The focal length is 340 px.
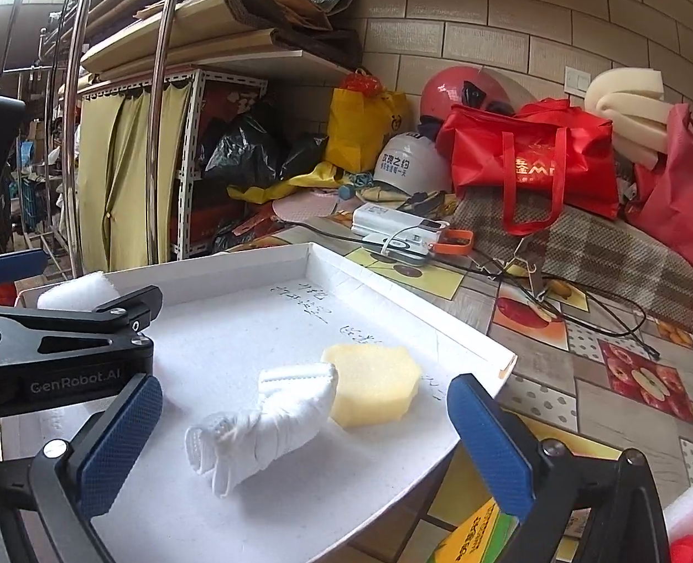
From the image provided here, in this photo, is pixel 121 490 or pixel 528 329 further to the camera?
pixel 528 329

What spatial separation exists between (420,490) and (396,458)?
25mm

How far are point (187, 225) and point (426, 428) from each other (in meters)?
0.96

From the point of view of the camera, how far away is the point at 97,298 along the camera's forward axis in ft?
0.52

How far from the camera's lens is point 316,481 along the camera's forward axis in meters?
0.16

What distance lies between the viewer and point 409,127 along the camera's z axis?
94.3 centimetres

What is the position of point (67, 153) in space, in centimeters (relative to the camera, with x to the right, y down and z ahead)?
(-56.9, -27.0, 49.5)

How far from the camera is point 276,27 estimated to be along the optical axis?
0.57 meters

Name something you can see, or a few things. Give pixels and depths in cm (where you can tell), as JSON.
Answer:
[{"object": "white charger", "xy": [397, 228], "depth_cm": 51.5}, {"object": "yellow box", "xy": [469, 549]}, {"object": "yellow sponge", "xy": [373, 382], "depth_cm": 20.6}, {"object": "rolled white cloth", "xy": [265, 427], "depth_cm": 13.7}]

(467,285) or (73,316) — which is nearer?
(73,316)

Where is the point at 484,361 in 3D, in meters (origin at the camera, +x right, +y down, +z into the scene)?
(0.108, 0.061, 0.245)

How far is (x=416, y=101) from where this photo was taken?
0.94 meters

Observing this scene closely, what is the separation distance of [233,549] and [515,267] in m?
0.52

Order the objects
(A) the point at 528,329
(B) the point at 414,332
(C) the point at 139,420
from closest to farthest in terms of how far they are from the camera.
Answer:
(C) the point at 139,420
(B) the point at 414,332
(A) the point at 528,329

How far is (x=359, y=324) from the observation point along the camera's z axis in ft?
1.01

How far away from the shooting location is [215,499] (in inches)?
5.24

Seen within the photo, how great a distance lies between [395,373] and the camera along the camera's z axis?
214 mm

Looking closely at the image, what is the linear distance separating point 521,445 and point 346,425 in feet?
0.45
